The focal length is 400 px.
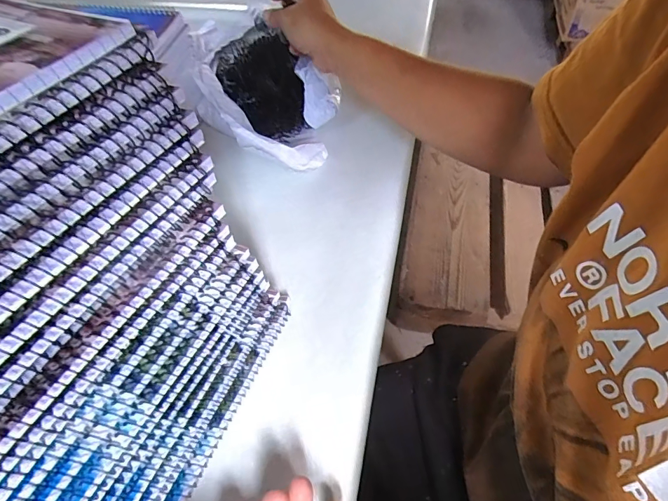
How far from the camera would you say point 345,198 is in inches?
17.58

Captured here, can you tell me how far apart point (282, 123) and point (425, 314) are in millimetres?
771

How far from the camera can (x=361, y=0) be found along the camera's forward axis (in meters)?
1.092

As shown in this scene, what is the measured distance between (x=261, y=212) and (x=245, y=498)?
26.9 cm

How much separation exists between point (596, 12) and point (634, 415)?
2.266m

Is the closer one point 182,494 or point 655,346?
point 655,346

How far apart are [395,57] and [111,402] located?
1.142 ft

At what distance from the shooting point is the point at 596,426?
7.56 inches

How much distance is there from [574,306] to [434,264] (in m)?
0.951

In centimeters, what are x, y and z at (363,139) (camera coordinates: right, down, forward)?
(3.9, -14.1, 51.4)

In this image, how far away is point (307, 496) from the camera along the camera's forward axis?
0.805ft

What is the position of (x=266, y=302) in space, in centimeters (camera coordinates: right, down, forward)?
(-5.3, 4.2, 32.9)

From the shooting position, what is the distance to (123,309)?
218 millimetres

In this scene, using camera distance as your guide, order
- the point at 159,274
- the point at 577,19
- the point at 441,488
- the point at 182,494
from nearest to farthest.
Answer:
the point at 159,274
the point at 182,494
the point at 441,488
the point at 577,19

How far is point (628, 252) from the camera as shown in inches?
7.53

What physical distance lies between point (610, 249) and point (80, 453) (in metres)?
0.292

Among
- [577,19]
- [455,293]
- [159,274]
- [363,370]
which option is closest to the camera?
[159,274]

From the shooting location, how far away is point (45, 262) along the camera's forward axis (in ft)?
0.583

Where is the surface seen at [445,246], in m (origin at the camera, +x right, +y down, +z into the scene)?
(0.338, -0.012, 1.196)

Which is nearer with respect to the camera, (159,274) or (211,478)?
(159,274)

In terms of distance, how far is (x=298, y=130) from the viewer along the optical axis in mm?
513

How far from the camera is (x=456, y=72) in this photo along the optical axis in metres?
0.351

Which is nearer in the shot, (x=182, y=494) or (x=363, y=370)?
(x=182, y=494)
